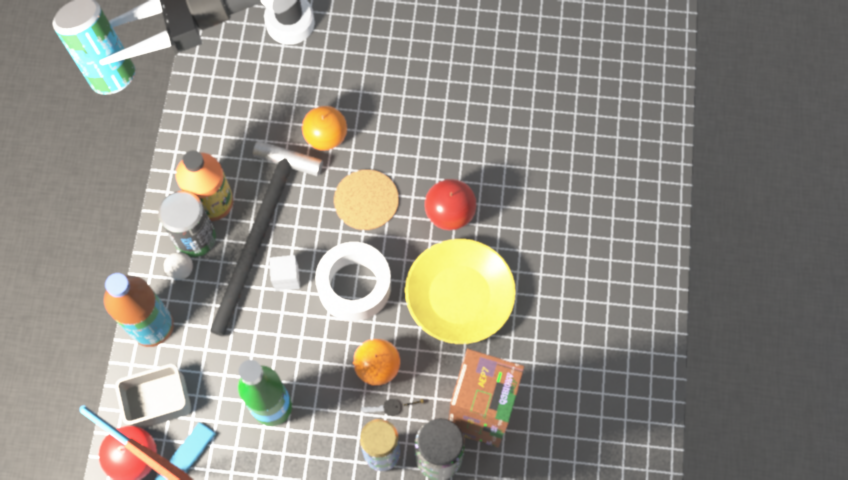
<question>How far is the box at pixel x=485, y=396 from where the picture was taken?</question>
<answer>147 cm</answer>
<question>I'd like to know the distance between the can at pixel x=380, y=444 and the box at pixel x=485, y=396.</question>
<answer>17 cm</answer>
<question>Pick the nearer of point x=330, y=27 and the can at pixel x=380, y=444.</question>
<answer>the can at pixel x=380, y=444</answer>
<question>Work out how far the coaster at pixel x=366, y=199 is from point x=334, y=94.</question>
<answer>20 cm</answer>
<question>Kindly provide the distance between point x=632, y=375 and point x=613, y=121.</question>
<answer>43 cm</answer>
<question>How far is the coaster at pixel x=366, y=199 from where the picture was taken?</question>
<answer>178 cm</answer>
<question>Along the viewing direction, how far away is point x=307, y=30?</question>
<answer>186 cm</answer>
